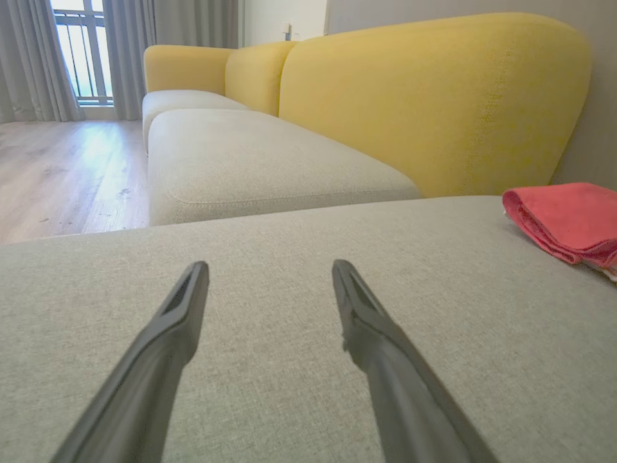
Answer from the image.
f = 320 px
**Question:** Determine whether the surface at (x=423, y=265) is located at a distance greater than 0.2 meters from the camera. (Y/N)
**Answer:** Y

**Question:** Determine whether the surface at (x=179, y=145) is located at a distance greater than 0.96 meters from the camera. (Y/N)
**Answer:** N

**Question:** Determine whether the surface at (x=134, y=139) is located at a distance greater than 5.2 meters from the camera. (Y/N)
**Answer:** N

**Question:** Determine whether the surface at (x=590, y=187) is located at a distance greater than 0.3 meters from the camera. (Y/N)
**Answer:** Y

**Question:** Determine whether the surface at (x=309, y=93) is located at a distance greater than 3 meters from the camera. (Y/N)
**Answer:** N

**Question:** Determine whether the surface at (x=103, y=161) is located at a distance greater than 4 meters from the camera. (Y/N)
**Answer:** N

